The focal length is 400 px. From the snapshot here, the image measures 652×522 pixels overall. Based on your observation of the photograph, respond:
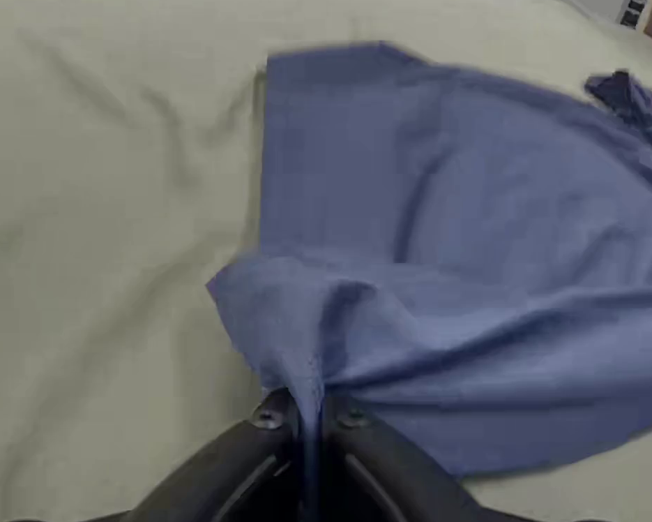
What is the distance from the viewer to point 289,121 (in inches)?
10.60

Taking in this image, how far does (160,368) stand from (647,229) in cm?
34.2

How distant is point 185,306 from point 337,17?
417 millimetres

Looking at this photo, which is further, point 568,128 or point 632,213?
point 568,128

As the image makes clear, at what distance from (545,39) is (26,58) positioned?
770mm

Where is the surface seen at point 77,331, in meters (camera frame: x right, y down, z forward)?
(-0.117, 0.036, 0.162)

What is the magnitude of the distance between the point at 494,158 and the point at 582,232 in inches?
3.27

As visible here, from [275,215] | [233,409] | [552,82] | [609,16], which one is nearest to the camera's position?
[233,409]

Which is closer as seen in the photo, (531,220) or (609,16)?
(531,220)

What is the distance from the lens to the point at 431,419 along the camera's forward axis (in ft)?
0.525

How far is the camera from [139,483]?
13.3 centimetres

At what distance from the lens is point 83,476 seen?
0.129 m

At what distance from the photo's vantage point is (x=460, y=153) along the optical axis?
25.9 cm

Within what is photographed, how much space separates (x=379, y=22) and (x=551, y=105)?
23.9 cm

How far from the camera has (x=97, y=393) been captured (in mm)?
149

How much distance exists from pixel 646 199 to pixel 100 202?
0.422 metres

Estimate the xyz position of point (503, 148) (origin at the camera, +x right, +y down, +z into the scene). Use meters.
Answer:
(0.135, -0.082, 0.273)

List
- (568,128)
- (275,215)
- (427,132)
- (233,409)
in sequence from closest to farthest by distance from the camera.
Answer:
1. (233,409)
2. (275,215)
3. (427,132)
4. (568,128)

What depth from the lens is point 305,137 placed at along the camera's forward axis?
25.8 cm

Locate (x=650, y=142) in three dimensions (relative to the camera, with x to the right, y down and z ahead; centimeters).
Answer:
(38.8, -12.8, 35.4)

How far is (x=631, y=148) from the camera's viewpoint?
33.4 centimetres

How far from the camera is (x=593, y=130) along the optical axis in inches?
13.35

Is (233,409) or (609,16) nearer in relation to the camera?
(233,409)
